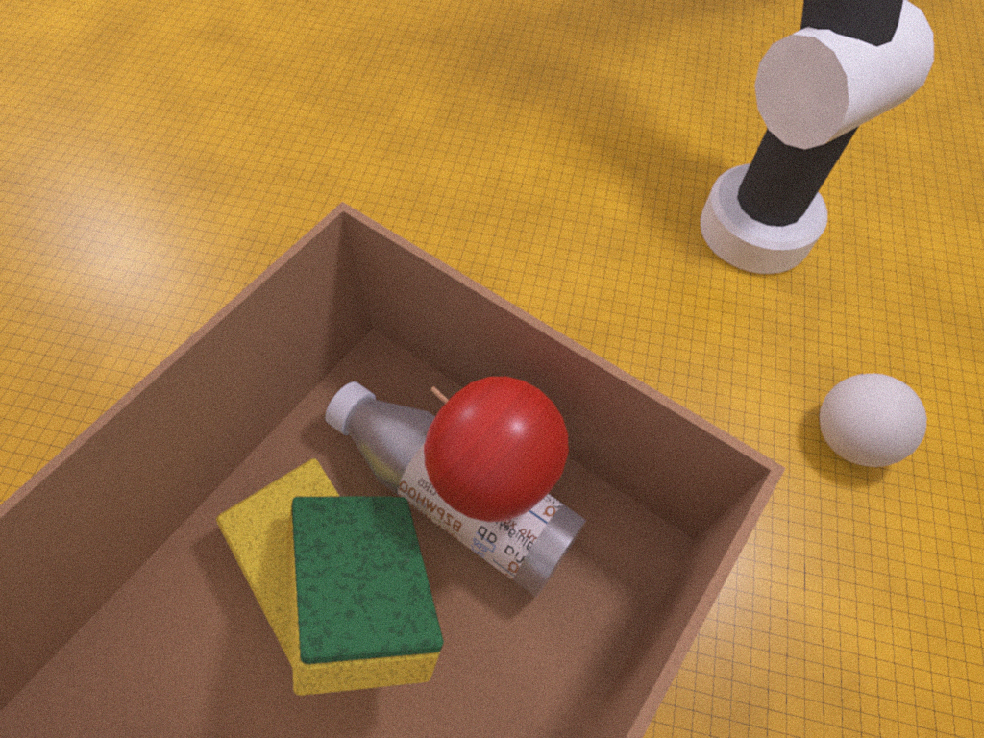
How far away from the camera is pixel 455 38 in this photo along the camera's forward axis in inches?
24.51

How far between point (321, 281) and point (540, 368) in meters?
0.135

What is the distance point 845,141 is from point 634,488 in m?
0.250

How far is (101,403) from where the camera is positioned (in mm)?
432

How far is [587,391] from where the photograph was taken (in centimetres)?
34.0

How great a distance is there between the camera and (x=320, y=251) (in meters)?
0.361

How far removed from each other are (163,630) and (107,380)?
174 mm

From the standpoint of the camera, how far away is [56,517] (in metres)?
0.301

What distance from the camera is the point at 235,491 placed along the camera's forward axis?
0.402m

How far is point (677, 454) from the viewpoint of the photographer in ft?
1.085

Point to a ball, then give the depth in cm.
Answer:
(873, 420), 38.1 cm

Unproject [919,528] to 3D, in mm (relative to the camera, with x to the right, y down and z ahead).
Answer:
(259, 97, 403)

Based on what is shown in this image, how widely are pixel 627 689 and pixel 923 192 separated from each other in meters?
0.473

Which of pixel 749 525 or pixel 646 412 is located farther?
pixel 646 412

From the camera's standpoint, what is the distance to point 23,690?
13.68 inches

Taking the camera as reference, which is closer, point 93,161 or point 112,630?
point 112,630

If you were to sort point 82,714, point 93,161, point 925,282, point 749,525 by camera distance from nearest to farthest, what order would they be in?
1. point 749,525
2. point 82,714
3. point 925,282
4. point 93,161

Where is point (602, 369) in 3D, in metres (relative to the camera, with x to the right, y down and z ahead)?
(0.052, 0.000, 0.316)
